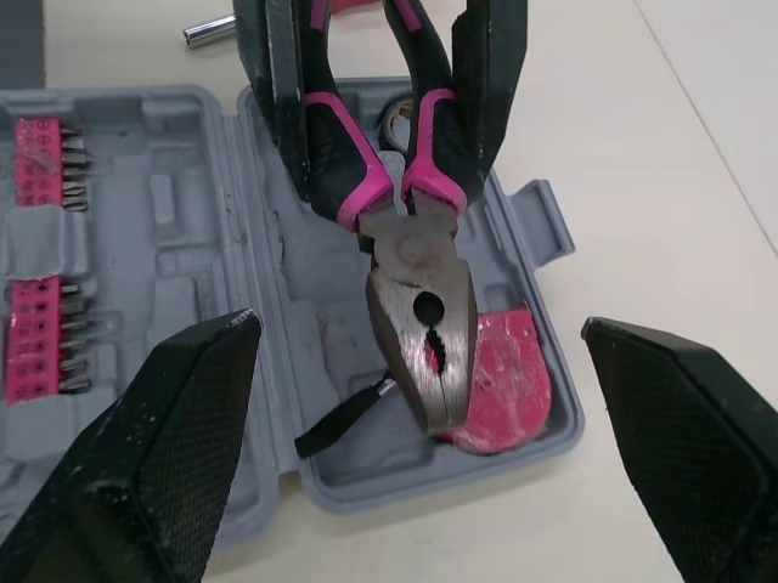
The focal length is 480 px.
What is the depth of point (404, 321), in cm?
11.1
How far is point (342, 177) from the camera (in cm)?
12.2
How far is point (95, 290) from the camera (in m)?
0.191
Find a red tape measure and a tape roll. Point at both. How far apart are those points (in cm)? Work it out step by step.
Red tape measure: pixel (506, 371), depth: about 20.0 cm
Tape roll: pixel (399, 118), depth: about 24.9 cm
Offset across the image: about 13.3 cm
Depth offset = 24.9 - 20.0 = 4.9 cm
Straight-line distance = sqrt(offset across the image^2 + depth offset^2) = sqrt(13.3^2 + 4.9^2) = 14.2 cm
